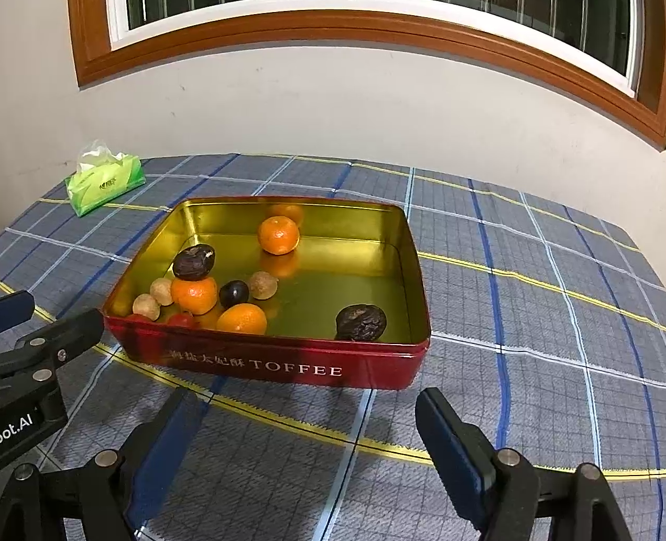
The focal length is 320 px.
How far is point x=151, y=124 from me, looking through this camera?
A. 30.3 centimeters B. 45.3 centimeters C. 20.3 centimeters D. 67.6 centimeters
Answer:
D. 67.6 centimeters
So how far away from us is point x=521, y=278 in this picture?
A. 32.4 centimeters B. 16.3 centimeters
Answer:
A. 32.4 centimeters
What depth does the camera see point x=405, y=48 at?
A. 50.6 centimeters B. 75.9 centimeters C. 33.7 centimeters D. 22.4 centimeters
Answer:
A. 50.6 centimeters
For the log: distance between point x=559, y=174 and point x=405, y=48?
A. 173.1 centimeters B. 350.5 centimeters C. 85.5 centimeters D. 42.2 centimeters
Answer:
D. 42.2 centimeters
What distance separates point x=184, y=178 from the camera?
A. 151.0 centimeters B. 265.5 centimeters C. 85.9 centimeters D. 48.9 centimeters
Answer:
D. 48.9 centimeters
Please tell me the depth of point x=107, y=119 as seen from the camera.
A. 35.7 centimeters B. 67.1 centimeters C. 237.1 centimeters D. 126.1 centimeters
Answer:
B. 67.1 centimeters
